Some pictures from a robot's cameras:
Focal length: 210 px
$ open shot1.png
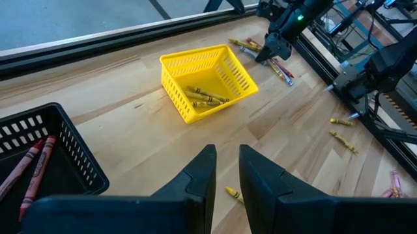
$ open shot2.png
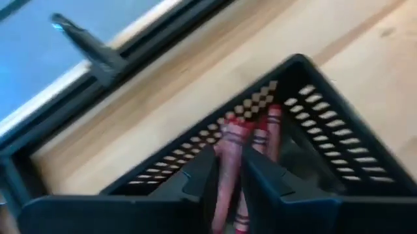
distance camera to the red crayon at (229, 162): 150 millimetres
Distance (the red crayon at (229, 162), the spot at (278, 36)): 119 millimetres
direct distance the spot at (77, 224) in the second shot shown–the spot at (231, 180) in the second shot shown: 122 millimetres
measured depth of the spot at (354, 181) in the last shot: 145 millimetres
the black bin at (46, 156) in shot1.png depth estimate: 238 millimetres
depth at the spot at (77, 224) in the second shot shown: 35 millimetres
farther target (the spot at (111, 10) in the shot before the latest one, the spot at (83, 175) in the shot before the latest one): the spot at (111, 10) in the shot before the latest one
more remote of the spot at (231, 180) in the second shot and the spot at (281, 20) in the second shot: the spot at (281, 20) in the second shot
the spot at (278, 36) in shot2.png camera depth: 185 millimetres
